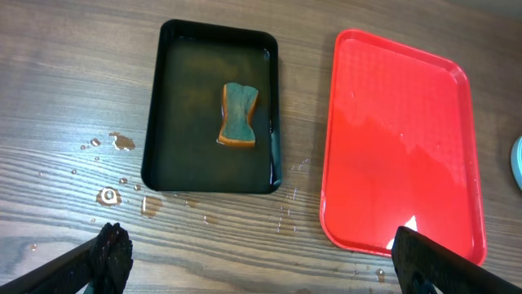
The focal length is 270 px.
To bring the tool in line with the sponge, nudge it left.
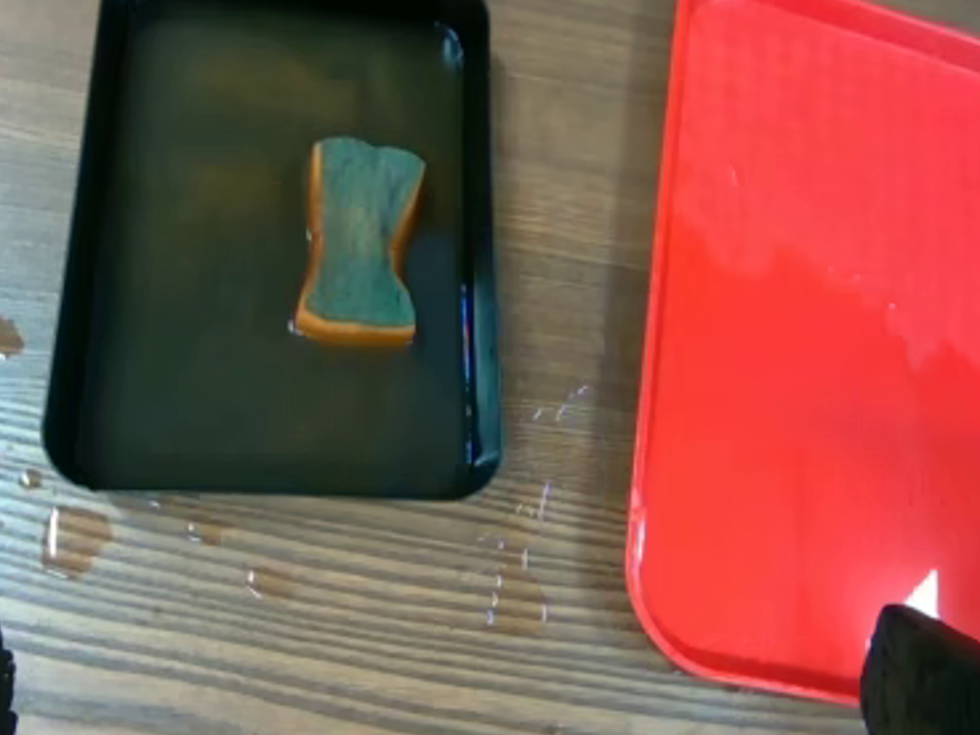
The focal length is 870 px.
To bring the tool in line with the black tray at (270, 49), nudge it left.
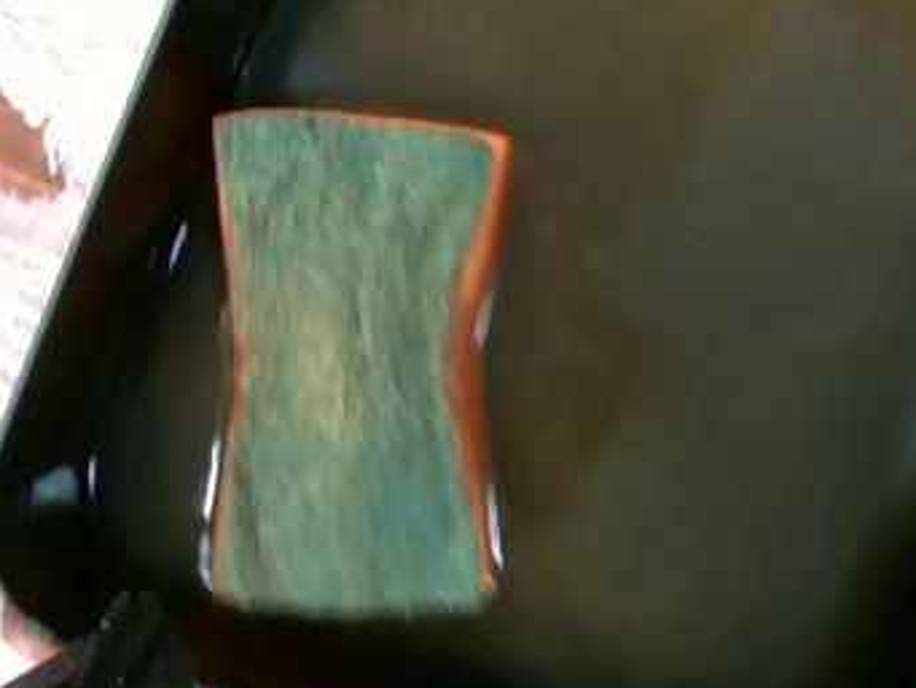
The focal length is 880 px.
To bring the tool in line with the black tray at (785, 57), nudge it right.
